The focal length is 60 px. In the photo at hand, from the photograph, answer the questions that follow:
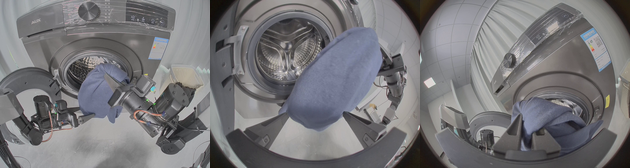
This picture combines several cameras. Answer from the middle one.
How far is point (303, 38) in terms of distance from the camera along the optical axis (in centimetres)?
35.4

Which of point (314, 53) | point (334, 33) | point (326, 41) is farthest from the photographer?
point (314, 53)

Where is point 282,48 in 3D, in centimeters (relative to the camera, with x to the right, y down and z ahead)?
(-22.6, -24.6, 32.6)

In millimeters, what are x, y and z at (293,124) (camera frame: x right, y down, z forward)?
(-184, 355, 404)

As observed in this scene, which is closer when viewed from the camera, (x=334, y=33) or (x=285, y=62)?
(x=334, y=33)

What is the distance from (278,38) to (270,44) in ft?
0.230

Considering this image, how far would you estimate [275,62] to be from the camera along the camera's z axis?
37.1cm

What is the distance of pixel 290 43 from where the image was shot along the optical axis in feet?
1.074

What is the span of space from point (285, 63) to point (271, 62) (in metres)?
0.117

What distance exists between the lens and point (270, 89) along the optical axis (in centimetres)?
18.7

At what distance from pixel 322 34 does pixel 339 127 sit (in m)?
0.980

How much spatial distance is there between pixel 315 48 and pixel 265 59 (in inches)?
15.98

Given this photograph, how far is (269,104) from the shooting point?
0.767 feet

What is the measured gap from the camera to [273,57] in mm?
340

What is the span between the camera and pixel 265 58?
296mm

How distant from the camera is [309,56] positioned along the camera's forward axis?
0.509m

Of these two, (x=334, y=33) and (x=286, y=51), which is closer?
(x=334, y=33)

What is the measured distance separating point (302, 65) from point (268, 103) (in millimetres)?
431

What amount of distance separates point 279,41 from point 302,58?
9.84 inches

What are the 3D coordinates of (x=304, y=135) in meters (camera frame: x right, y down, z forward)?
(-0.085, 0.448, 0.376)

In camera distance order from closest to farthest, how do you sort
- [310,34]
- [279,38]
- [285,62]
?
1. [279,38]
2. [310,34]
3. [285,62]

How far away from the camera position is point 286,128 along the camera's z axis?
351 millimetres

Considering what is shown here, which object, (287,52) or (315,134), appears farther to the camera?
(315,134)
